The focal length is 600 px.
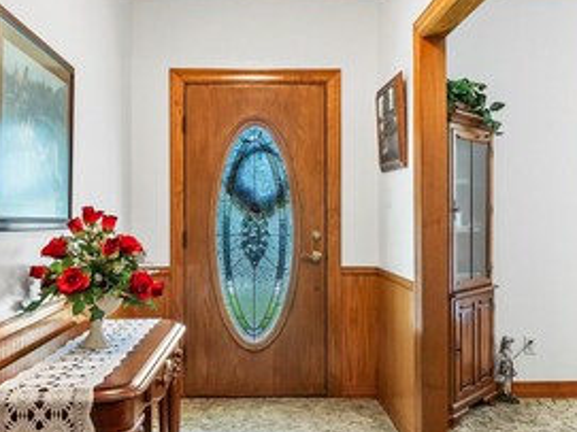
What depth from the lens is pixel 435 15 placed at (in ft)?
8.94

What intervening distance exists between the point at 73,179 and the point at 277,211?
1.63 m

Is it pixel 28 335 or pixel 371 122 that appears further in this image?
pixel 371 122

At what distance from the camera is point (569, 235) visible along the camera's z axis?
4091 millimetres

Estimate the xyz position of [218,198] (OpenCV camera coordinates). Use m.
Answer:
(-0.48, -0.11, 3.95)

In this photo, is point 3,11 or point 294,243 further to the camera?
point 294,243

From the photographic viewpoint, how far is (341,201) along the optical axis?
3972mm

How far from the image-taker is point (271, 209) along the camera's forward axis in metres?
3.98

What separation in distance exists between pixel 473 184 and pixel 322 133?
39.8 inches

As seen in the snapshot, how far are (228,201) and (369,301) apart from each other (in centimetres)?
114

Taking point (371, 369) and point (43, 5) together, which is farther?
point (371, 369)

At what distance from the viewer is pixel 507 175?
409cm

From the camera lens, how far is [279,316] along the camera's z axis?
155 inches

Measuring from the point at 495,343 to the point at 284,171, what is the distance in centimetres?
178

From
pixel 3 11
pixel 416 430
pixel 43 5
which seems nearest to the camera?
pixel 3 11

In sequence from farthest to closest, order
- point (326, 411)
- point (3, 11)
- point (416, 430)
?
point (326, 411) > point (416, 430) > point (3, 11)

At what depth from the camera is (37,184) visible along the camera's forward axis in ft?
6.89

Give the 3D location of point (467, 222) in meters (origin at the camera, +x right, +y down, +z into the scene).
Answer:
(1.05, 0.04, 3.61)

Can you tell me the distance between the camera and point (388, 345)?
3.62 meters

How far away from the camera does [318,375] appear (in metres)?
3.92

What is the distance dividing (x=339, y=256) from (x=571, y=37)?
212 cm

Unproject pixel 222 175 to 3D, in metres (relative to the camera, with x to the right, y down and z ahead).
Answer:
(-0.45, -0.26, 3.97)

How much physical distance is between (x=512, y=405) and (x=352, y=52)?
2.49 meters
